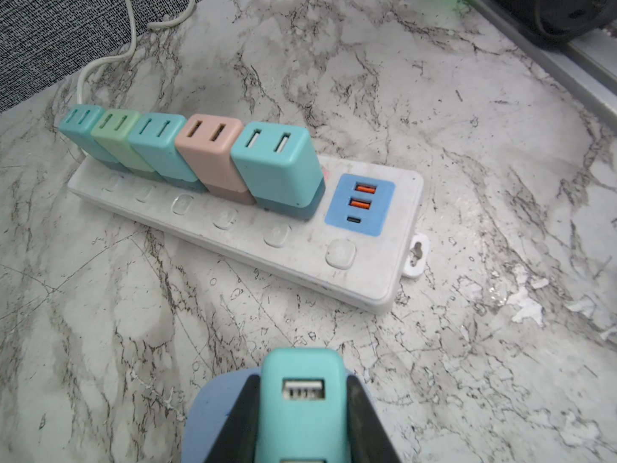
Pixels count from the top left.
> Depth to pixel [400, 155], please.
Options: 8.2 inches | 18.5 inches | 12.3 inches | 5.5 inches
8.2 inches
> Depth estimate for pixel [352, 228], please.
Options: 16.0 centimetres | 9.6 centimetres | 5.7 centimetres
16.0 centimetres
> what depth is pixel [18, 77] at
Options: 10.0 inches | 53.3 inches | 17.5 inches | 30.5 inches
17.5 inches
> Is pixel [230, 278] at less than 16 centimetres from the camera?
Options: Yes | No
No
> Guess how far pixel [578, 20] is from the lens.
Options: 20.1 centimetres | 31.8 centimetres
20.1 centimetres
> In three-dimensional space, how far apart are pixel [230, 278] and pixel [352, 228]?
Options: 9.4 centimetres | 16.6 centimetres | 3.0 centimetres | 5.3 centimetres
9.4 centimetres
